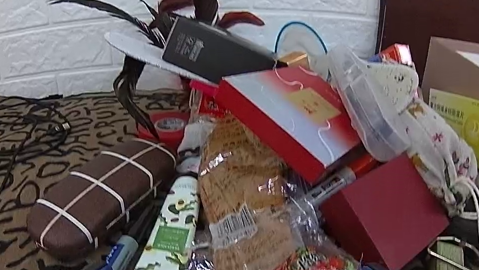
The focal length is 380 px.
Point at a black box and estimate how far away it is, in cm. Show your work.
Pixel: (197, 46)
Endpoints: (212, 82), (233, 34)
Span in pixels = sqrt((233 - 212)^2 + (82 - 34)^2) = 52 px
Real span ≈ 4.3 cm
Distance = focal length * real span / span in pixels = 380 * 4.3 / 52 = 31.4 cm
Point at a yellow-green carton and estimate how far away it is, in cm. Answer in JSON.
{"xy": [476, 121], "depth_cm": 29.3}
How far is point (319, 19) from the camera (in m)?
0.51
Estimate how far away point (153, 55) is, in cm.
29.6
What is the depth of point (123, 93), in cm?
29.5
